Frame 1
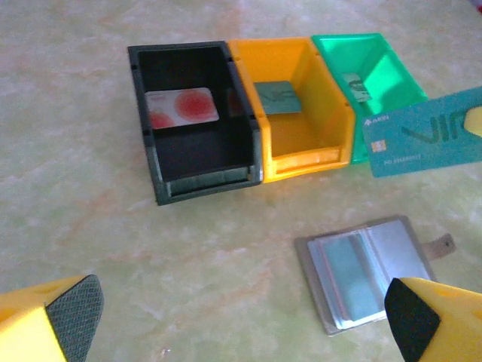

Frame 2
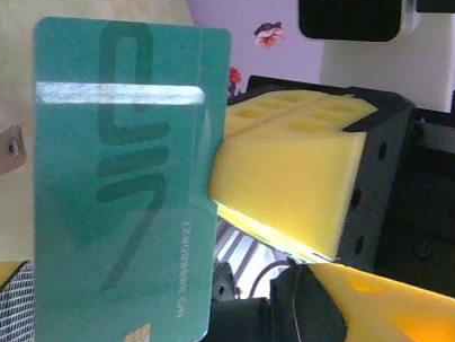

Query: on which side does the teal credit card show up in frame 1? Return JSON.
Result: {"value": "right"}
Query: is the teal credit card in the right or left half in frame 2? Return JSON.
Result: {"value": "left"}
